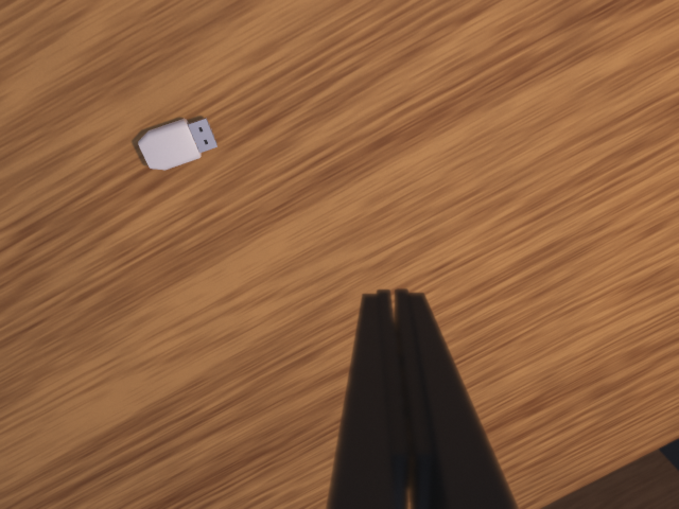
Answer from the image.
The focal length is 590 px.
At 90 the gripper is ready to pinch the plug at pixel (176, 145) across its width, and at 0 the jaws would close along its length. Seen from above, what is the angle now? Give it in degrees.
~14 deg
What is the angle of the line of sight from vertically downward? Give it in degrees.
~29 deg
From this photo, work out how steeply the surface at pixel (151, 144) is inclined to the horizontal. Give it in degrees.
~7 deg
